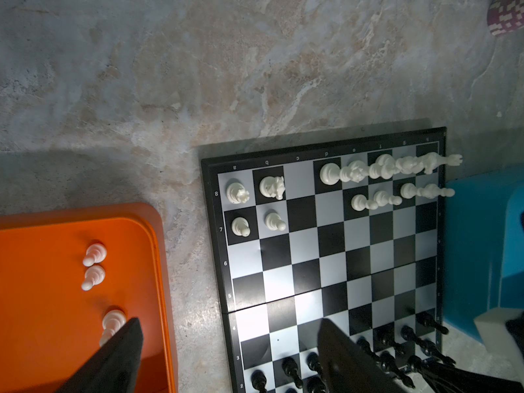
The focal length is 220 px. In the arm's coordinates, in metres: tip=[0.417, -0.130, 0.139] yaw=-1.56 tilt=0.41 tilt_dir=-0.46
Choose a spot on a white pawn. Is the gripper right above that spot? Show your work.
White pawn: pixel (95, 273)
Spot straight below the gripper: (201, 242)
Error right in the picture ≈ -0.093 m
Error up in the picture ≈ -0.017 m
Picture right, in the arm's axes = (cos(yaw), sin(yaw)) = (cos(-1.56), sin(-1.56)) = (0.011, -1.000)
Picture up, in the arm's axes = (-sin(yaw), cos(yaw)) = (1.000, 0.011)
Move = error right × picture right + error up × picture up = -0.093 × (0.011, -1.000) + (-0.017) × (1.000, 0.011) = (-0.018, 0.093) m
New position = tip + move = (0.417, -0.130) + (-0.018, 0.093) = (0.399, -0.037) m
Length of the move = √((-0.018)² + 0.093²) = 0.095 m
Lined up (within 0.02 m)? 0.095 ≥ 0.02, so no
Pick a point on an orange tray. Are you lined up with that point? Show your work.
Orange tray: pixel (12, 329)
Spot straight below the gripper: (201, 242)
Error right in the picture ≈ -0.166 m
Error up in the picture ≈ -0.062 m
Picture right, in the arm's axes = (cos(yaw), sin(yaw)) = (cos(-1.56), sin(-1.56)) = (0.011, -1.000)
Picture up, in the arm's axes = (-sin(yaw), cos(yaw)) = (1.000, 0.011)
Move = error right × picture right + error up × picture up = -0.166 × (0.011, -1.000) + (-0.062) × (1.000, 0.011) = (-0.064, 0.165) m
New position = tip + move = (0.417, -0.130) + (-0.064, 0.165) = (0.353, 0.035) m
Length of the move = √((-0.064)² + 0.165²) = 0.177 m
Lined up (within 0.02 m)? 0.177 ≥ 0.02, so no
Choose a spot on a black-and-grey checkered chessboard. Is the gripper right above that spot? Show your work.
Black-and-grey checkered chessboard: pixel (350, 268)
Spot straight below the gripper: (201, 242)
Error right in the picture ≈ 0.162 m
Error up in the picture ≈ -0.033 m
Picture right, in the arm's axes = (cos(yaw), sin(yaw)) = (cos(-1.56), sin(-1.56)) = (0.011, -1.000)
Picture up, in the arm's axes = (-sin(yaw), cos(yaw)) = (1.000, 0.011)
Move = error right × picture right + error up × picture up = 0.162 × (0.011, -1.000) + (-0.033) × (1.000, 0.011) = (-0.031, -0.162) m
New position = tip + move = (0.417, -0.130) + (-0.031, -0.162) = (0.386, -0.292) m
Length of the move = √((-0.031)² + (-0.162)²) = 0.165 m
Lined up (within 0.02 m)? 0.165 ≥ 0.02, so no
